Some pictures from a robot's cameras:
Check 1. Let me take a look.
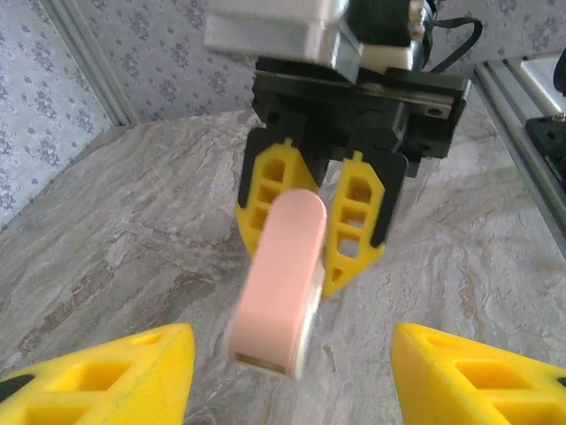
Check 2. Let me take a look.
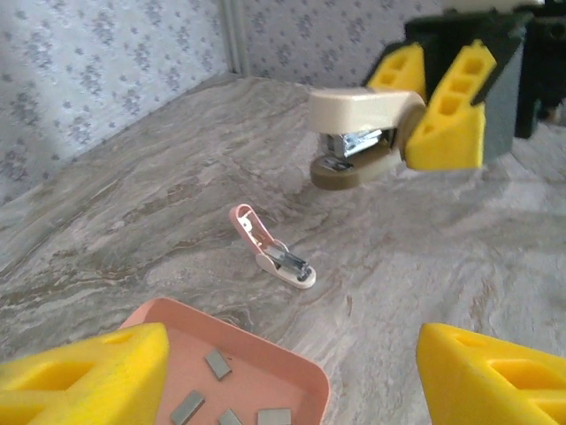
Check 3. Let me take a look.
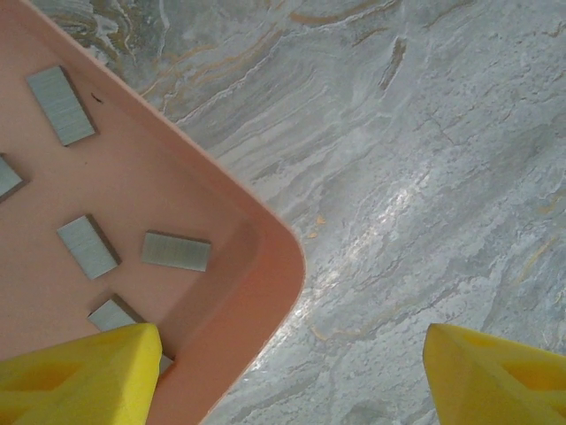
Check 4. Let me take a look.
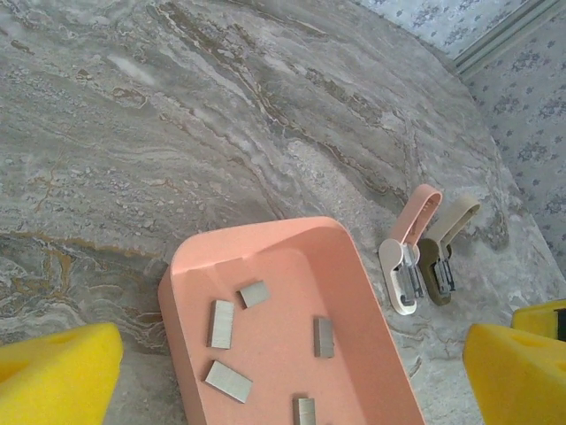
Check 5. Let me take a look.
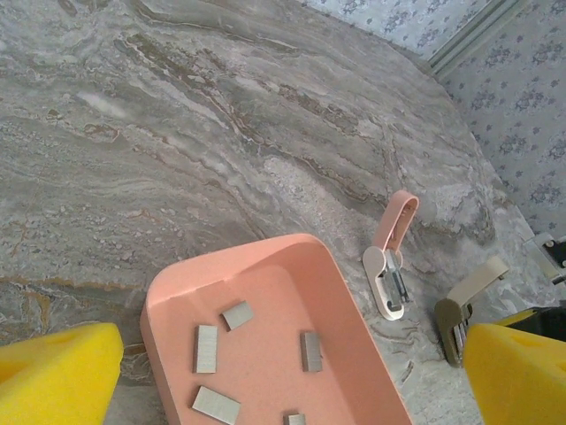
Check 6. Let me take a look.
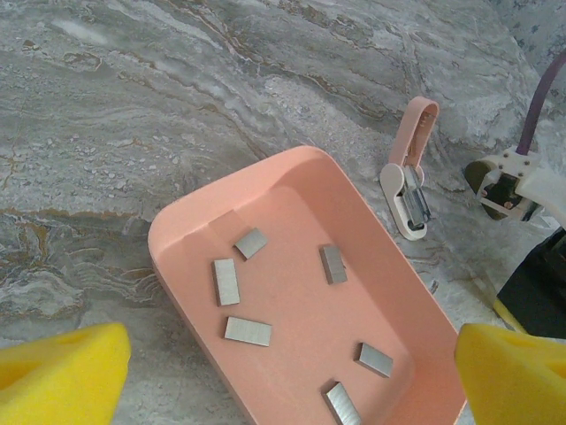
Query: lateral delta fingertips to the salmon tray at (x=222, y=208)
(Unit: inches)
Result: left: 1.8
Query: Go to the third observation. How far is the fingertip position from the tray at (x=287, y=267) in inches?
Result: 1.4
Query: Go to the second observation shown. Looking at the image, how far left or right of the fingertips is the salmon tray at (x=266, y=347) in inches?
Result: left: 0.8
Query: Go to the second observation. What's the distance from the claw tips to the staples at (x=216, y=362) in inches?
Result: 9.4
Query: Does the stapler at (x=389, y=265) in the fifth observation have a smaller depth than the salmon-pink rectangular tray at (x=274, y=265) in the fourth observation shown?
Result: nope
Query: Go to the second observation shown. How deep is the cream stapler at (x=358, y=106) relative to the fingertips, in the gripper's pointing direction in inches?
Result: 3.0
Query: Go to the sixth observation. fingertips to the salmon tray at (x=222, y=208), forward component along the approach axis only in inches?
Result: 5.3
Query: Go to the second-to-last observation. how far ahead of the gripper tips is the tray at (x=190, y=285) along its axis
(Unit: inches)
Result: 4.2
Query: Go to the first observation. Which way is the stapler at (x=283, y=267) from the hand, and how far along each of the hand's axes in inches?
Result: left: 0.1, then up: 0.1, then forward: 1.3
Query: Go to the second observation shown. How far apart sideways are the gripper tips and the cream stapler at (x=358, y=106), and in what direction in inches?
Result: right: 1.1
